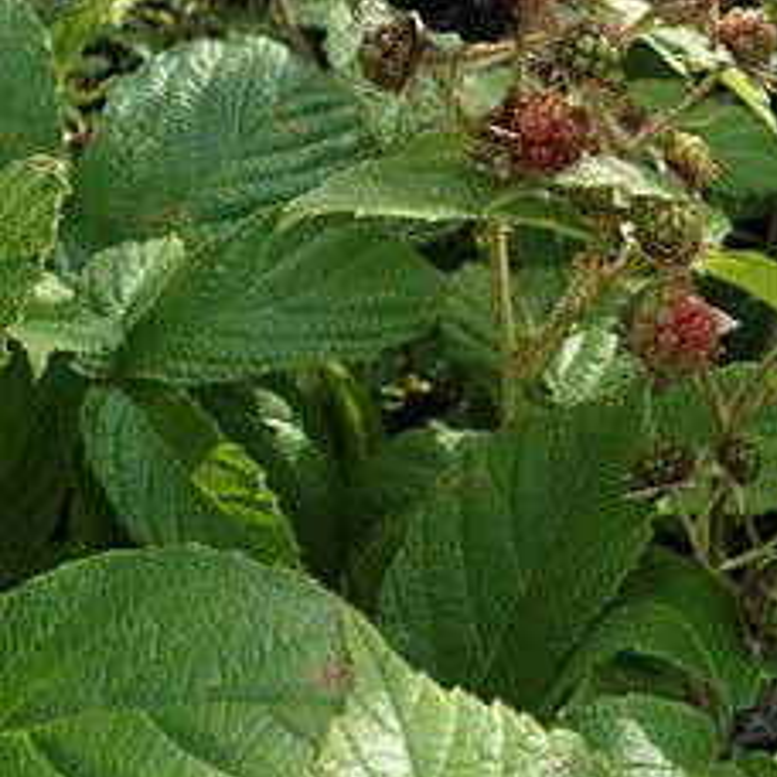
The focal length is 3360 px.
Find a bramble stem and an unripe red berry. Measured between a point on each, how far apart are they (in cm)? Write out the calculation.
Bramble stem: pixel (506, 315), depth: about 55.5 cm
Unripe red berry: pixel (540, 131), depth: about 51.1 cm
Offset across the image: about 2.9 cm
Depth offset = 55.5 - 51.1 = 4.4 cm
Distance = sqrt(offset across the image^2 + depth offset^2) = sqrt(2.9^2 + 4.4^2) = 5.3 cm
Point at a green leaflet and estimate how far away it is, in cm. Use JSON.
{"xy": [277, 301], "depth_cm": 55.1}
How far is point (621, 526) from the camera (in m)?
0.53
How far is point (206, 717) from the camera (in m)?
0.45
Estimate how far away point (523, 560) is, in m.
0.53
